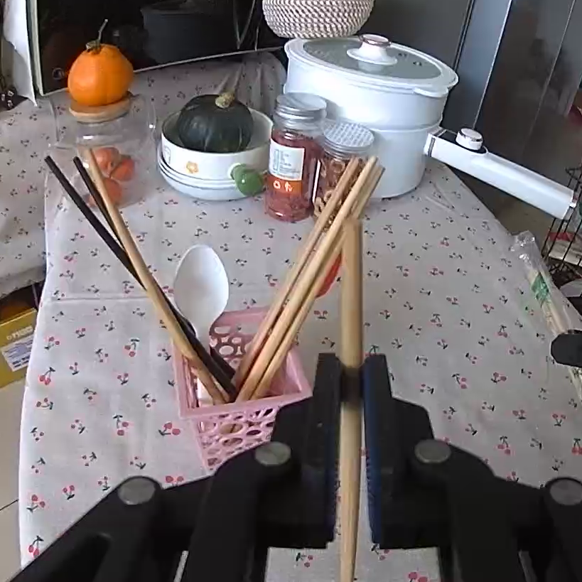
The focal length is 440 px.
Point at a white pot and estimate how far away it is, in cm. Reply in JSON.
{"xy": [387, 87], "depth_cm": 46.9}
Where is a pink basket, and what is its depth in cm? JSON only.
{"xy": [225, 427], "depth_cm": 24.5}
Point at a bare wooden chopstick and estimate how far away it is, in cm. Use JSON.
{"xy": [150, 286], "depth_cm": 22.3}
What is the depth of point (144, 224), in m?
0.47
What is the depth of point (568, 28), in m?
0.89
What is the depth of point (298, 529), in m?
0.06
